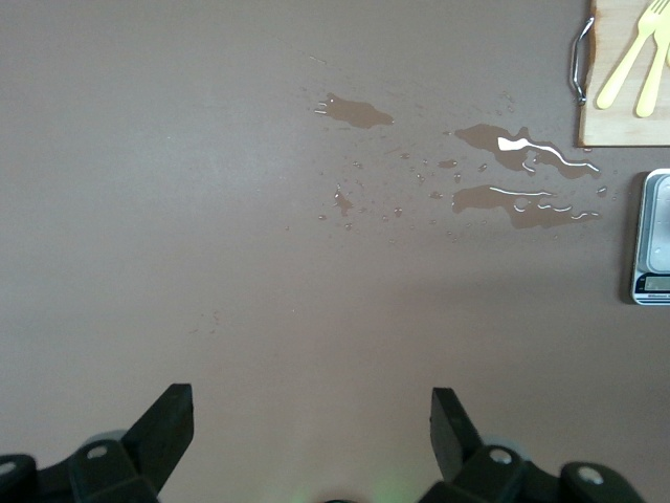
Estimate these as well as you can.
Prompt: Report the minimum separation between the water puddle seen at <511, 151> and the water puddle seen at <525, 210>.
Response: 0.9 inches.

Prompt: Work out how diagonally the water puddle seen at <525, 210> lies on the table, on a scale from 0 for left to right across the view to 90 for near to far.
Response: 6 degrees.

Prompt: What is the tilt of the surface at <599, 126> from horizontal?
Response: 4 degrees.

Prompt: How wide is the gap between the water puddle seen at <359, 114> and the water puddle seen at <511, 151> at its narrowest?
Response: 3.7 inches.

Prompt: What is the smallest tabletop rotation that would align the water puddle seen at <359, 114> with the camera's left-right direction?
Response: 15 degrees.

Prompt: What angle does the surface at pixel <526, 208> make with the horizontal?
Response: 0 degrees.

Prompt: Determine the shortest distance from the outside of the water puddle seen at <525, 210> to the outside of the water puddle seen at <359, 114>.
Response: 5.6 inches.

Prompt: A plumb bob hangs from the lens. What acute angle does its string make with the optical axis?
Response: 9 degrees.

